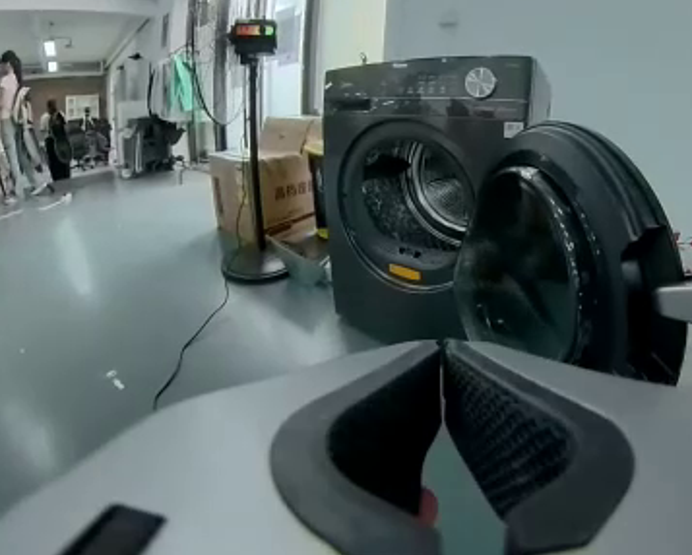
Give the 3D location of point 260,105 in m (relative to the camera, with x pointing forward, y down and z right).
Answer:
(2.695, -1.650, -0.954)

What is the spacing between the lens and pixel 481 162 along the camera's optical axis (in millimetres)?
550

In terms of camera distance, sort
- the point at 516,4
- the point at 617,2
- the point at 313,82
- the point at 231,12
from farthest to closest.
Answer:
the point at 231,12 > the point at 313,82 > the point at 516,4 > the point at 617,2

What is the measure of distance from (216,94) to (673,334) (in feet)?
13.599

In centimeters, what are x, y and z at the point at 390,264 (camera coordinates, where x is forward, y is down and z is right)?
(89.7, -3.6, 13.3)

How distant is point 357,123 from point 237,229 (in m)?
1.332

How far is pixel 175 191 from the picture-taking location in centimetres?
306.5

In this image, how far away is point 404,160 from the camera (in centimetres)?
116.0

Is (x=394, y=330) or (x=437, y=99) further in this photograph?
(x=394, y=330)

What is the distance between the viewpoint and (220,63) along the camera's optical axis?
2907mm

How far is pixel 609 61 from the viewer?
0.628m

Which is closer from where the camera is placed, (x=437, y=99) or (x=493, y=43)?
(x=437, y=99)

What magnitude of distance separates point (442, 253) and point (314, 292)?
686 millimetres

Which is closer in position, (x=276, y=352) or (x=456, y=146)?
(x=456, y=146)

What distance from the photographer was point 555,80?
0.825m

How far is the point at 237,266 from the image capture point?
1.510 m

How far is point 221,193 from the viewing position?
184.3cm

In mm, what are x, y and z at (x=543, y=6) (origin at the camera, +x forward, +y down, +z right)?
(692, -1141, 778)

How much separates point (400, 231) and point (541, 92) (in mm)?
805

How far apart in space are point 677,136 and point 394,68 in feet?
3.914

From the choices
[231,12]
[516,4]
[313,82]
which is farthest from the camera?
[231,12]

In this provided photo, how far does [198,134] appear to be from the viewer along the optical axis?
3853 mm

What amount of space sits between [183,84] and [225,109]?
567 mm
